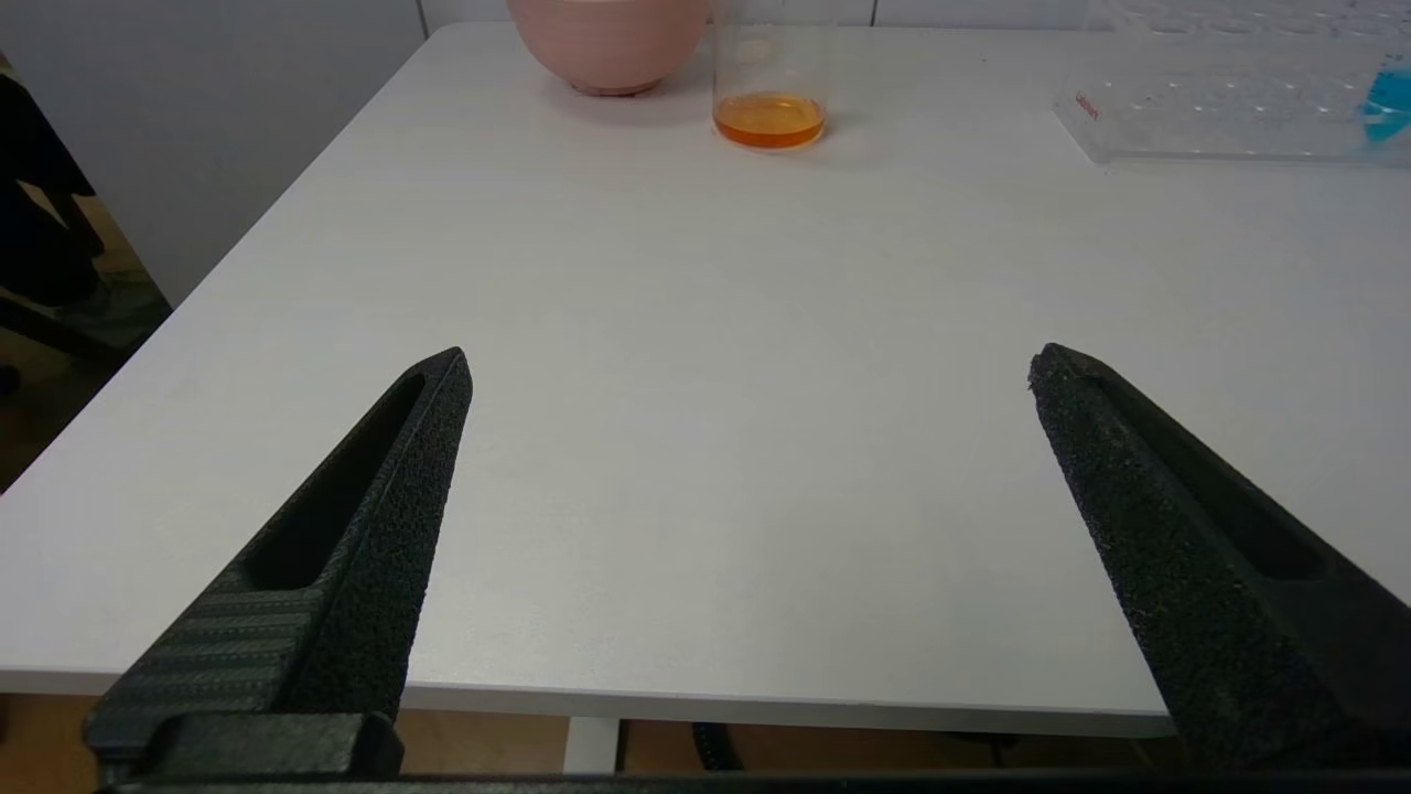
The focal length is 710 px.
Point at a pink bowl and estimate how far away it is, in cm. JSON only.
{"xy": [610, 42], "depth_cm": 45.7}
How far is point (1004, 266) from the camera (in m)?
0.362
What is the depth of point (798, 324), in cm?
33.2
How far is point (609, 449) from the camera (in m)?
0.279
